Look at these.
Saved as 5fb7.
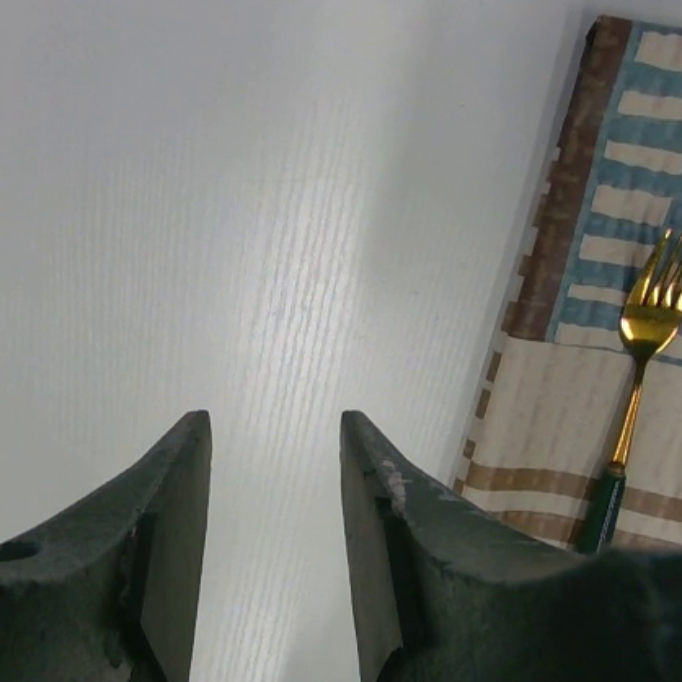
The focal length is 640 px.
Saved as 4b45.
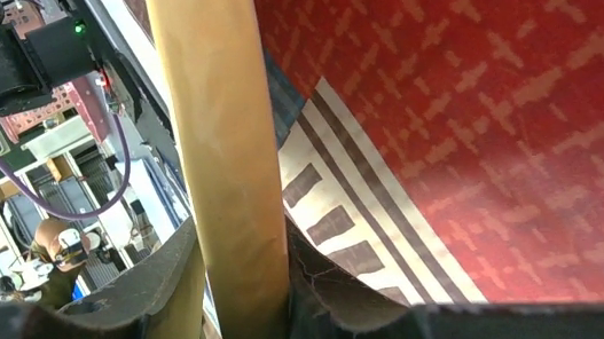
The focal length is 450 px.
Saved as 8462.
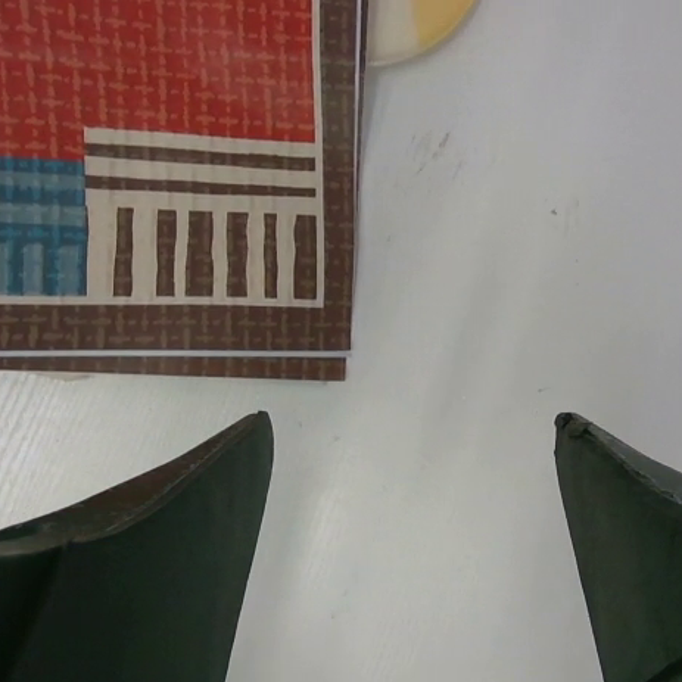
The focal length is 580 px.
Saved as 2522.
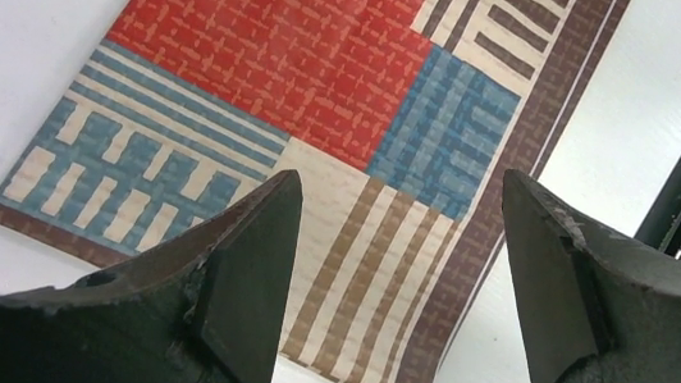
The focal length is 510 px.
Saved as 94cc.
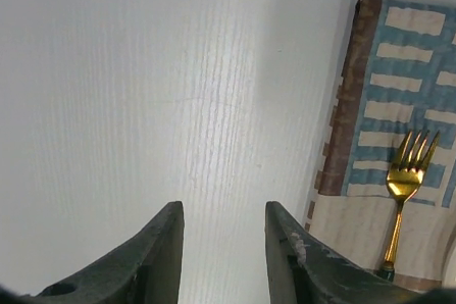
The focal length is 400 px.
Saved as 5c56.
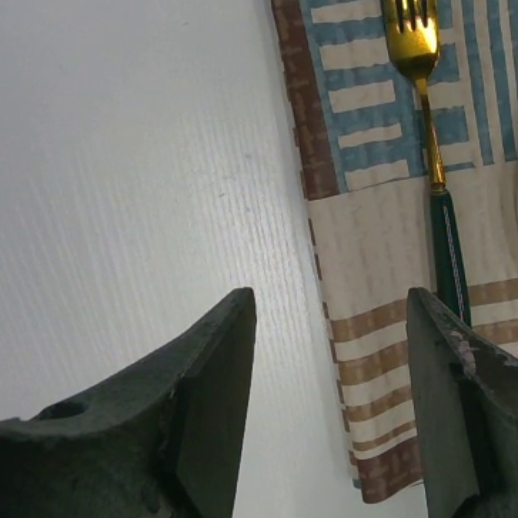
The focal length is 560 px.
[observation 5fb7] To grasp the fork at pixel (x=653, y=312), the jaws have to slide right.
